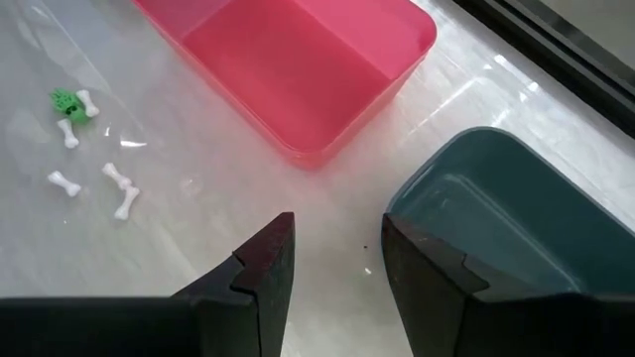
how far is the teal bin @ column 526, row 228 off the gripper centerline, left or right, in metres? Roughly is fine. Positive means right.
0.14

How much more must the gripper move forward for its fingers to be level with the teal bin @ column 526, row 228, in metres? Roughly is fine.
0.10

